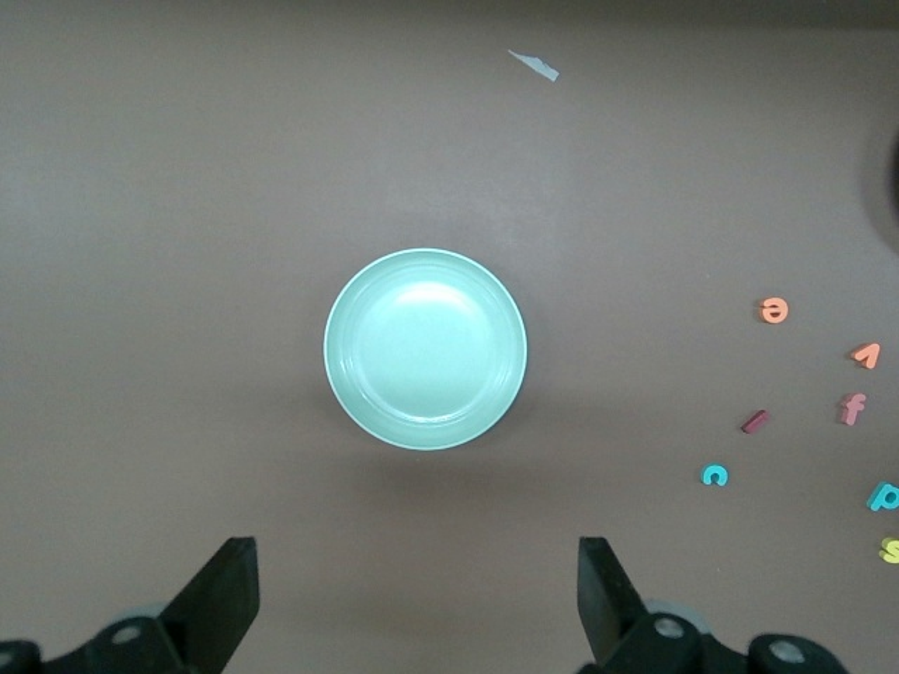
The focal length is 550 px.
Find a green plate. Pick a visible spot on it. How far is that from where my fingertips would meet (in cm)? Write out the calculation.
Where the fingertips would meet: at (419, 548), depth ≈ 16.4 cm
Green plate: at (424, 350), depth ≈ 54.7 cm
Forward = object depth - fingertip depth = 54.7 - 16.4 = 38.3 cm
Right of the fingertips ≈ -1.9 cm
Down from the fingertips ≈ -5.5 cm
Straight-line distance = √(forward² + right² + down²) = √(38.3² + (-1.9)² + (-5.5)²) = 38.7 cm
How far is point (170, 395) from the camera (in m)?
0.564
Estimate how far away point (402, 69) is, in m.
0.529
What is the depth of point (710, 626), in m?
0.574
